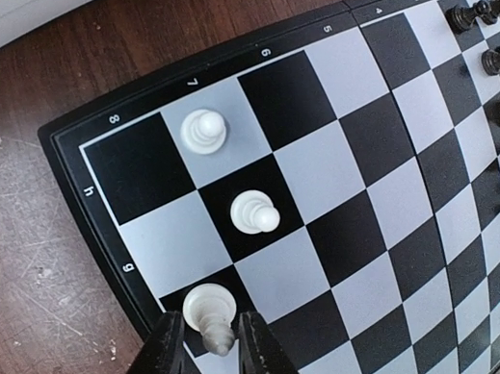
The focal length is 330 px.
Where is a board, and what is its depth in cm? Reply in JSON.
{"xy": [358, 108], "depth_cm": 12.6}
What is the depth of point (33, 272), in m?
0.125
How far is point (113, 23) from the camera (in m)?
0.132
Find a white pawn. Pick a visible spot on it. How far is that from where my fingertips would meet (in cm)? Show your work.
Where the fingertips would meet: at (211, 328), depth ~ 9.2 cm
White pawn: at (255, 214), depth ~ 10.2 cm
Ahead = object depth - fingertip depth = 10.2 - 9.2 = 1.0 cm
Right of the fingertips ~ 1.4 cm
Down from the fingertips ~ -3.5 cm
Distance = sqrt(ahead**2 + right**2 + down**2) = sqrt(1.0**2 + 1.4**2 + (-3.5)**2) = 3.9 cm
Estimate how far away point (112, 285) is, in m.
0.114
